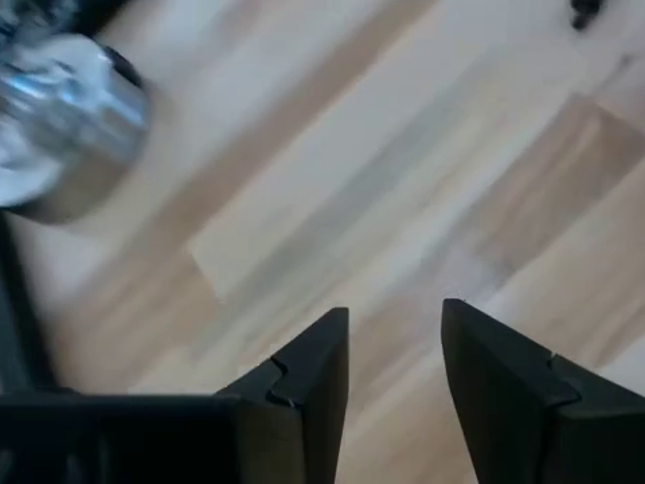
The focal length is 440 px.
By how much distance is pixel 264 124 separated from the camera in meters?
0.25

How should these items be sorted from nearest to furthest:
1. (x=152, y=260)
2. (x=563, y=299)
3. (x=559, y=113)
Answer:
(x=563, y=299)
(x=559, y=113)
(x=152, y=260)

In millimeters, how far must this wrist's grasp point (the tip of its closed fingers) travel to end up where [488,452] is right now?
39

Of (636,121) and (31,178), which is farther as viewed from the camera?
(31,178)

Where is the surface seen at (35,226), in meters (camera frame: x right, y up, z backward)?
(-0.200, 0.011, -0.319)

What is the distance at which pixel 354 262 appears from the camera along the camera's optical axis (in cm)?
19.8

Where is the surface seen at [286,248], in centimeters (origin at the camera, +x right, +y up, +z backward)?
(-1.7, -0.3, -21.8)

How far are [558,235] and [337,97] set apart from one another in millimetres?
133

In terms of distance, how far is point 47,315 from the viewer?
0.929 feet

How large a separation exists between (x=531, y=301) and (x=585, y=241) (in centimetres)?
3.1

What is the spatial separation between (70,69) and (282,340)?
0.761ft

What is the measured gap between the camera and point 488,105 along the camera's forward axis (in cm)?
19.2

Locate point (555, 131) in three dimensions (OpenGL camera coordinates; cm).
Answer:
(9.8, 4.7, -17.5)

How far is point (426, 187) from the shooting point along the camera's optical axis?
194mm

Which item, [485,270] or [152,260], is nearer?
[485,270]

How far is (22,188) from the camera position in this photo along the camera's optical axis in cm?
27.7

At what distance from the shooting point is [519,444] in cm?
6.4

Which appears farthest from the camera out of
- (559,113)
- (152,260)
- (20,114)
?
(20,114)

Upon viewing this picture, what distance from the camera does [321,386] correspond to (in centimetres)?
6.5

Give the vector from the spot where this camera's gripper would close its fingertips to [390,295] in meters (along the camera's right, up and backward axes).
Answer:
(0.010, -0.003, -0.077)

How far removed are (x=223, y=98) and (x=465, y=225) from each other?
0.17m

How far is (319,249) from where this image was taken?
20.9 centimetres

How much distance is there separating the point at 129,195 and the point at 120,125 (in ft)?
0.14

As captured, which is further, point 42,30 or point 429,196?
point 42,30

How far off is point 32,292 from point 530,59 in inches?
12.67

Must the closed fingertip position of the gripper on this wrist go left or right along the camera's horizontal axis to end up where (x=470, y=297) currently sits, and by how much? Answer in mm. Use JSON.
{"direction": "right", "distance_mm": 40}

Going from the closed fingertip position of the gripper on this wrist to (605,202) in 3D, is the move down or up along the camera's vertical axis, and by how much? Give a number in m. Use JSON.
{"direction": "up", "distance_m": 0.035}
